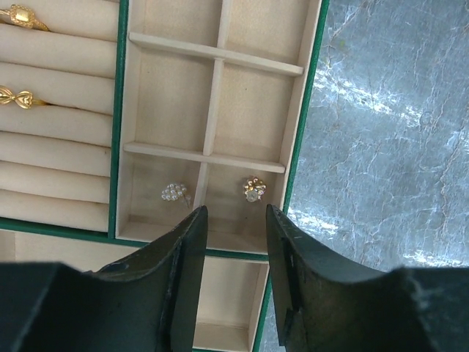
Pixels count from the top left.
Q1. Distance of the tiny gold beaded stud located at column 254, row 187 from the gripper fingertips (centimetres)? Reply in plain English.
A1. Around 1.9 centimetres, I'd say.

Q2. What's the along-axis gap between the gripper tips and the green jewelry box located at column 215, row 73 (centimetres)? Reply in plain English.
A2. Still 4.6 centimetres.

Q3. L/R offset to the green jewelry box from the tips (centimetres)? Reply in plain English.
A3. Roughly 0.9 centimetres left.

